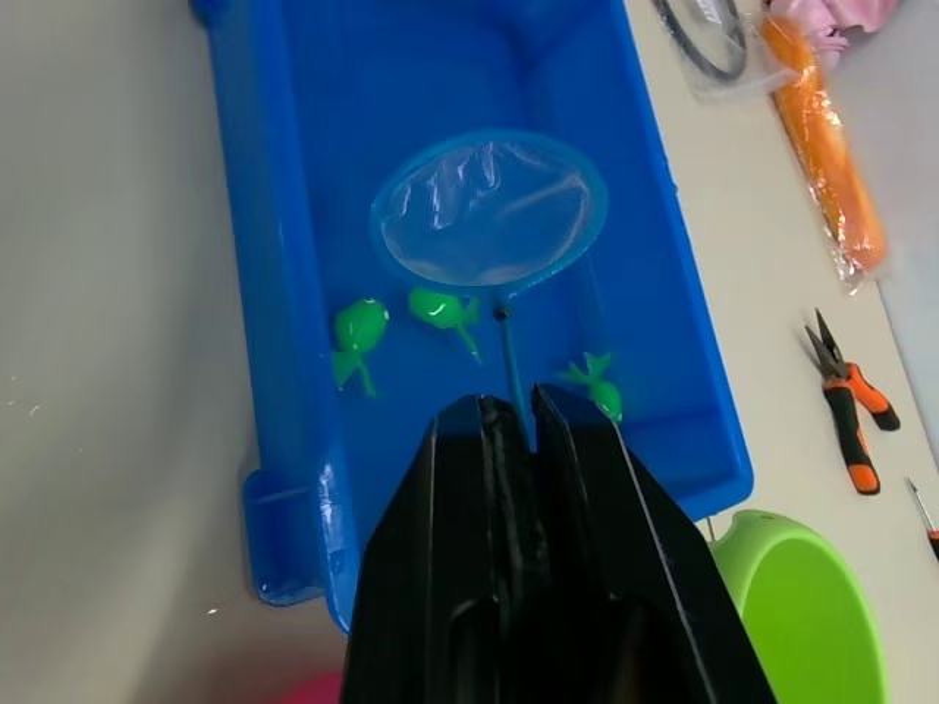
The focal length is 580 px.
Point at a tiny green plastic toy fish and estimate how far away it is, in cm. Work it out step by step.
Pixel: (355, 332)
Endpoints: (351, 378), (365, 300)
Apparent span = √((365 − 351)² + (378 − 300)²) = 79 px
True span ≈ 3.2 cm
Depth = focal length × true span ÷ apparent span = 580 × 3.2 ÷ 79 = 23.5 cm
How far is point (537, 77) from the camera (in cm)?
31.2
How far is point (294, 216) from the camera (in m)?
0.176
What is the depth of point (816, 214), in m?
0.577
